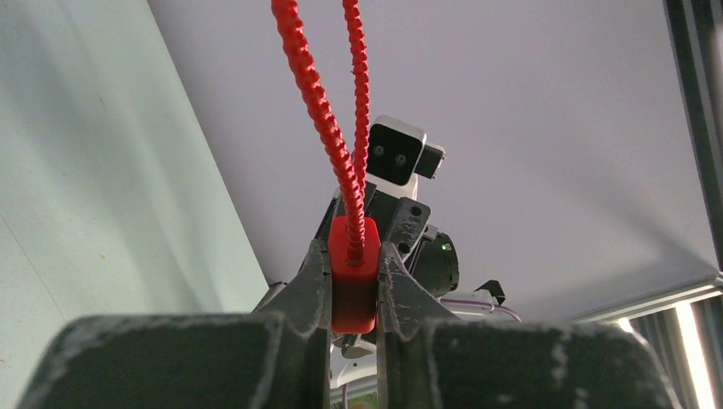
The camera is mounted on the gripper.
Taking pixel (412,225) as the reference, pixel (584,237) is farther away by 537 mm.
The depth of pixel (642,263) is 782 mm.
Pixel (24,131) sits 361 mm from the camera.
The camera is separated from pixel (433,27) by 720 mm.
